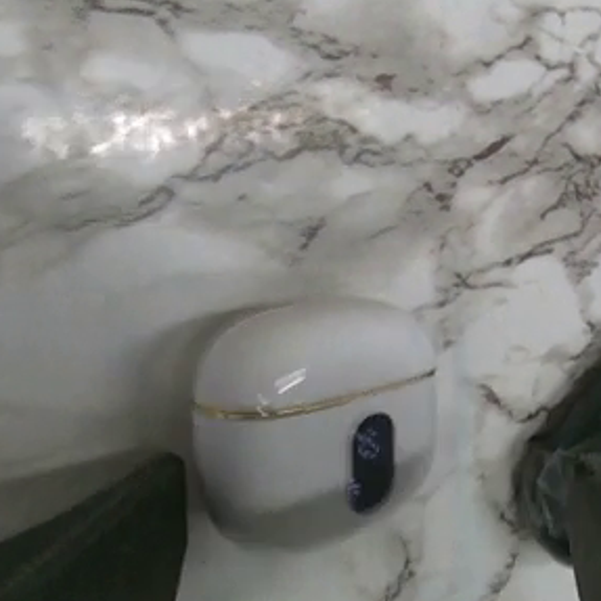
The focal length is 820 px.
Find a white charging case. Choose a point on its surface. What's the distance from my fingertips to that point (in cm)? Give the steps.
Where the fingertips would meet: at (376, 474), depth ≈ 14.9 cm
White charging case: at (315, 401), depth ≈ 14.0 cm
Ahead = object depth - fingertip depth = 14.0 - 14.9 = -0.9 cm
Right of the fingertips ≈ -1.0 cm
Down from the fingertips ≈ -1.4 cm
Total distance = √(ahead² + right² + down²) = √((-0.9)² + (-1.0)² + (-1.4)²) = 1.9 cm
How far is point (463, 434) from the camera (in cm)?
19.9
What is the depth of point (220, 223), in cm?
15.4
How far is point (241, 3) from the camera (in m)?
0.150
